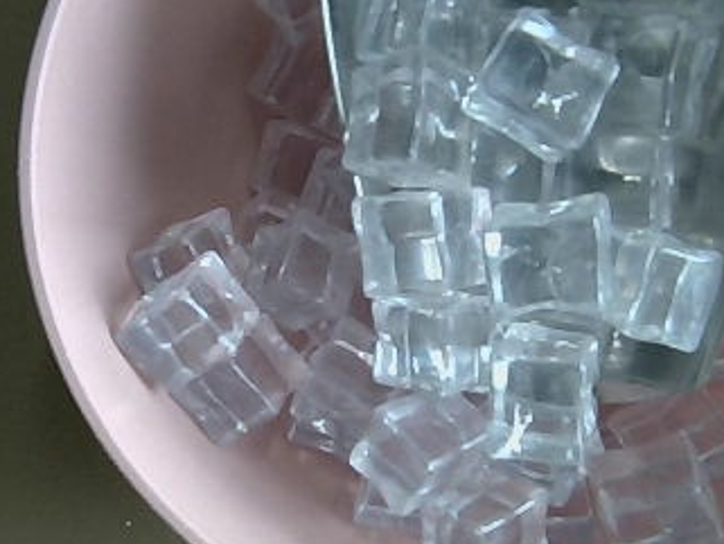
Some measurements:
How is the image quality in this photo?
The picture is somewhat soft and grainy, with bright glints on the clear surfaces.
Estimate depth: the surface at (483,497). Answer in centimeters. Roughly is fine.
24
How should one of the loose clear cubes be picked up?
Grip a single cube gently on two opposite sides and lift slowly, since its smooth surface may slip.
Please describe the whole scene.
A round pink container holds many clear cubes that look like ice. More cubes are gathered in or on a shiny grey, curved-edged item at the upper right. A dark surface shows at the left edge.
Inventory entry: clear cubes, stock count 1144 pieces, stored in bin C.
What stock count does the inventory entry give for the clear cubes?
The entry gives a stock count of 1144 pieces.
